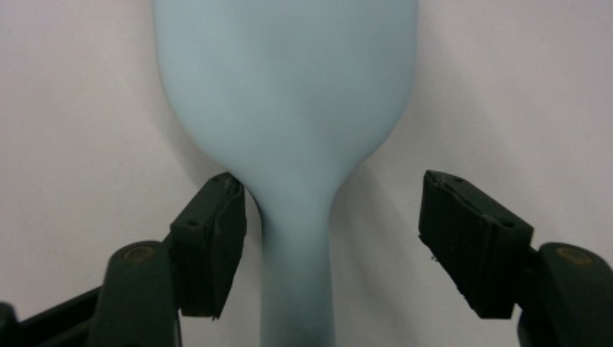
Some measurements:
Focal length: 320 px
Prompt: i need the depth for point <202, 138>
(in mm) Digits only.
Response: 72

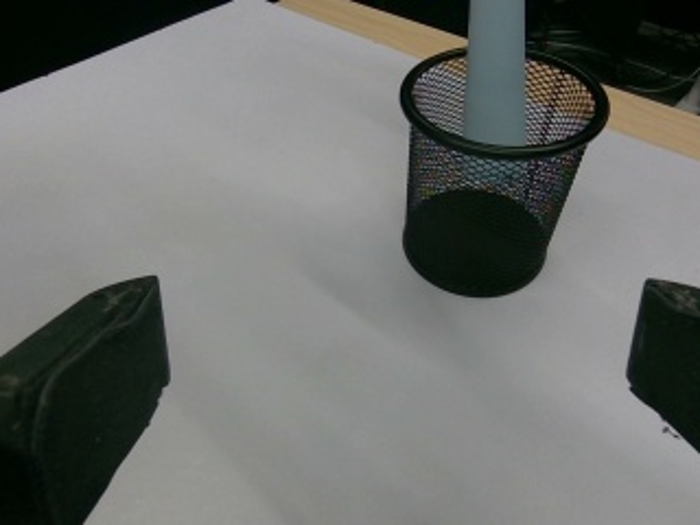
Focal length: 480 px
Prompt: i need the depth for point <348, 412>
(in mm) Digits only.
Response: 221

